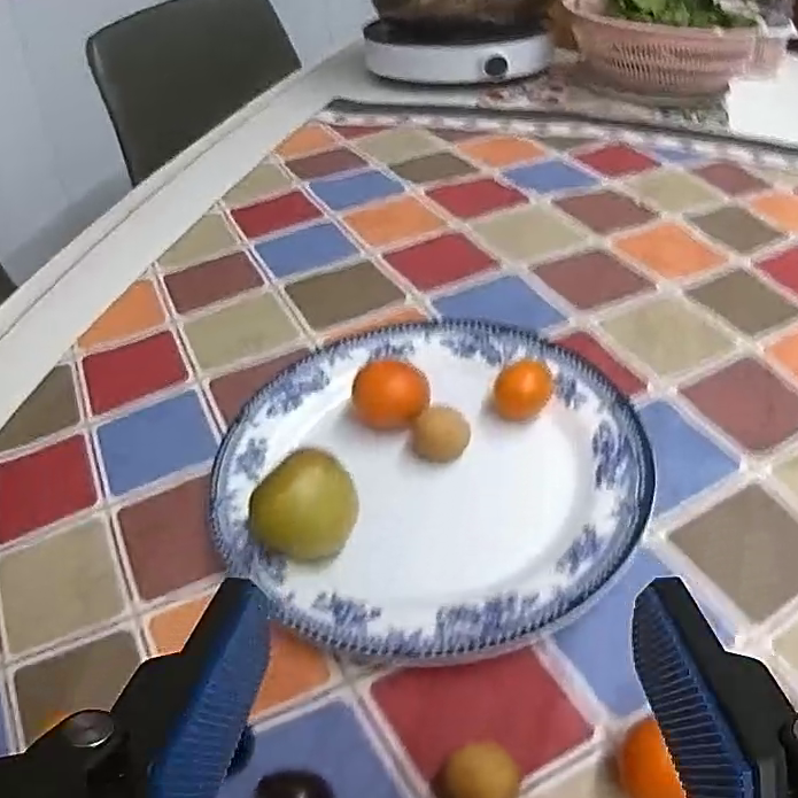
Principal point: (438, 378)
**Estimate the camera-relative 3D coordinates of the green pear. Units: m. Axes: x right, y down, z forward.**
(-0.062, 0.044, 0.291)

